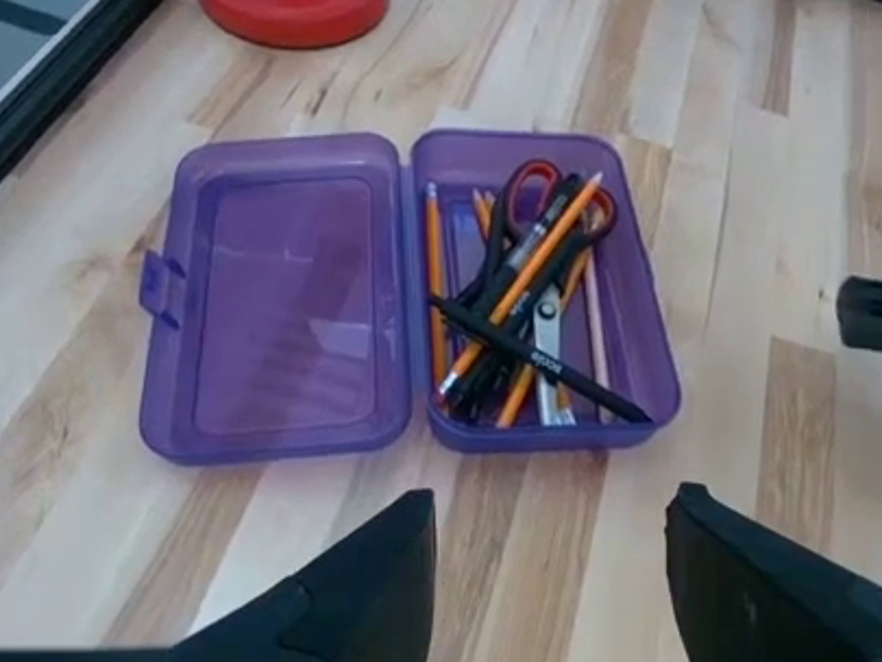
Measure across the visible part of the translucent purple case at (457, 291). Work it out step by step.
Real size ≈ 29.0 cm
Edges: (142, 304), (651, 284)
Size in pixels = √((651 − 142)² + (304 − 284)²) = 509 px
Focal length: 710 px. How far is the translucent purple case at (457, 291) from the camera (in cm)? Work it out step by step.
Depth = focal length × real size / size in pixels = 710 × 29.0 / 509 = 40.5 cm
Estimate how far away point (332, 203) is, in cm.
45.4
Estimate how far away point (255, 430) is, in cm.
37.6
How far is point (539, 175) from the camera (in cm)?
46.8
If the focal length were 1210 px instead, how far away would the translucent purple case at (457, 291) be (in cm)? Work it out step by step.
Depth = focal length × real size / size in pixels = 1210 × 29.0 / 509 = 68.9 cm
